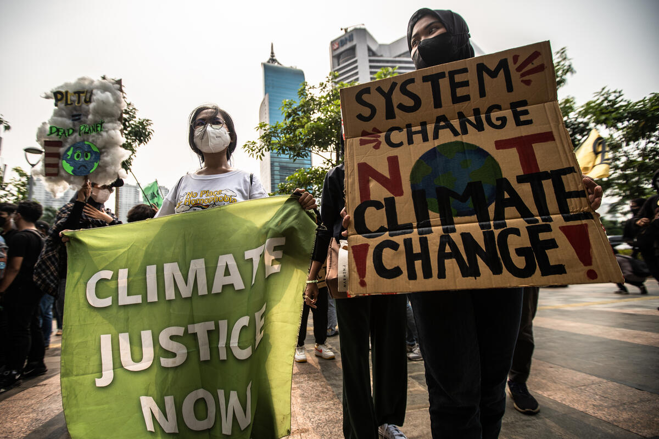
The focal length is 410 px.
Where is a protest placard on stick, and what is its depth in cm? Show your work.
Position in the image: (467, 180)
Endpoints: (345, 126), (619, 270)
Size in the image = √((619 − 345)² + (270 − 126)²) = 310 px
Actual size ≈ 90.2 cm
Depth = focal length × actual size / size in the image = 410 × 90.2 / 310 = 119.3 cm
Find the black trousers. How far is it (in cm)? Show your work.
Position in the image: (524, 337)
Endpoints: (518, 382), (532, 286)
Size in the image = √((532 − 518)² + (382 − 286)²) = 97 px
Actual size ≈ 44.2 cm
Depth = focal length × actual size / size in the image = 410 × 44.2 / 97 = 186.8 cm
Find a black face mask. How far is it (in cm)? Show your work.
Position in the image: (434, 51)
Endpoints: (414, 61), (452, 43)
Size in the image = √((452 − 414)² + (61 − 43)²) = 42 px
Actual size ≈ 14.6 cm
Depth = focal length × actual size / size in the image = 410 × 14.6 / 42 = 142.5 cm
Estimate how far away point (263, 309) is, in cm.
141.9
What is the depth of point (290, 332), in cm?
144.7
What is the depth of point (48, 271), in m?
1.93
